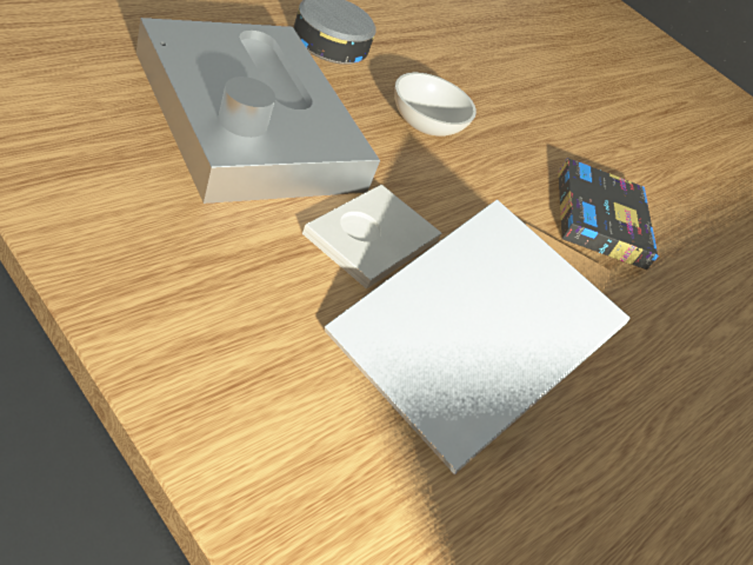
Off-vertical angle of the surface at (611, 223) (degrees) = 90°
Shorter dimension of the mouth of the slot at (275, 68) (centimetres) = 3.6 centimetres
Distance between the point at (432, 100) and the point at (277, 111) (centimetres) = 21.3 centimetres
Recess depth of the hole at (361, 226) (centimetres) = 0.4 centimetres
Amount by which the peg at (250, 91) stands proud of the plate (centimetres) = 2.9 centimetres
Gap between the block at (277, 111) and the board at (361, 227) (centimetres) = 0.6 centimetres
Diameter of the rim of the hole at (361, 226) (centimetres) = 3.5 centimetres
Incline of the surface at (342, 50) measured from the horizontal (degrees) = 90°
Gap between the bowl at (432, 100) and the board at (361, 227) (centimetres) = 10.4 centimetres
